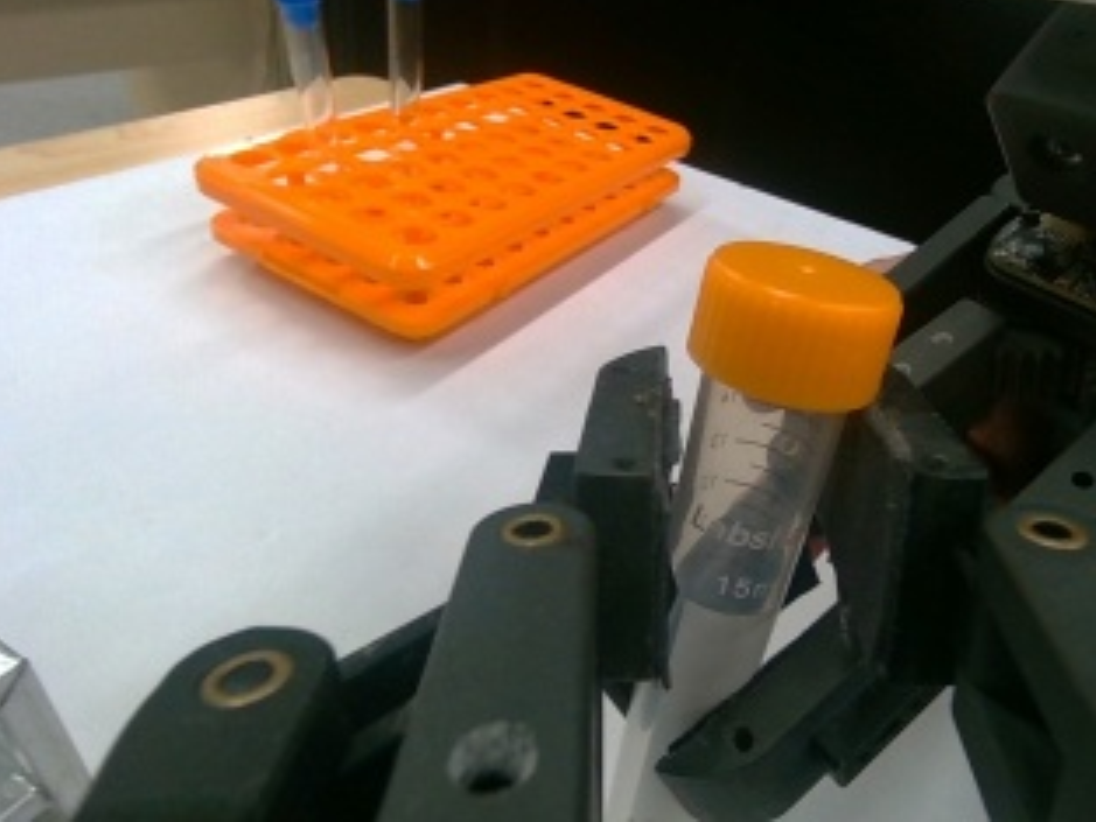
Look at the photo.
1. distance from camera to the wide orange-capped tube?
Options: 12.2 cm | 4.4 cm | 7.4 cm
7.4 cm
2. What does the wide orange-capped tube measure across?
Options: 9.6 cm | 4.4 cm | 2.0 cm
2.0 cm
